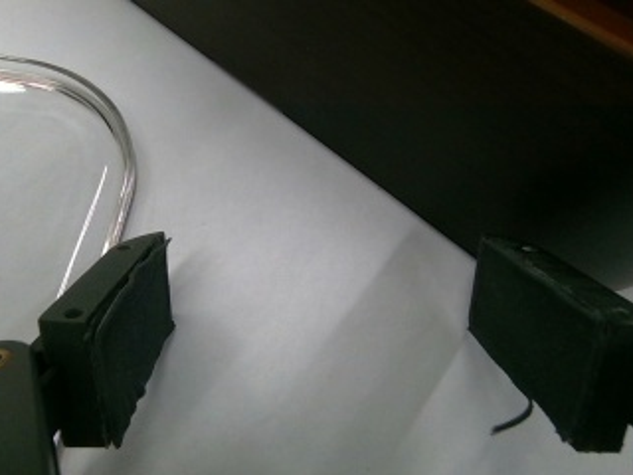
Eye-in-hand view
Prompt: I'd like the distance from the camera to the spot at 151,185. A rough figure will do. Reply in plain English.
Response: The depth is 116 mm.

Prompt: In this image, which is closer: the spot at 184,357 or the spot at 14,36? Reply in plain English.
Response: It's the spot at 184,357.

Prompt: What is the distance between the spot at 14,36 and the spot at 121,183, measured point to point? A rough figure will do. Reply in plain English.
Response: roughly 69 mm

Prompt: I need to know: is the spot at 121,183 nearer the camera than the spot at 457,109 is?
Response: Nope

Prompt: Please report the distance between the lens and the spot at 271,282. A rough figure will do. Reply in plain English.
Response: It's roughly 110 mm from the lens.

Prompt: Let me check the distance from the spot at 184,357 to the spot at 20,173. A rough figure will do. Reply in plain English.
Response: Estimated: 71 mm.

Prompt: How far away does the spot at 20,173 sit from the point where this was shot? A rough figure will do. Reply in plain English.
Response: Its depth is about 112 mm.

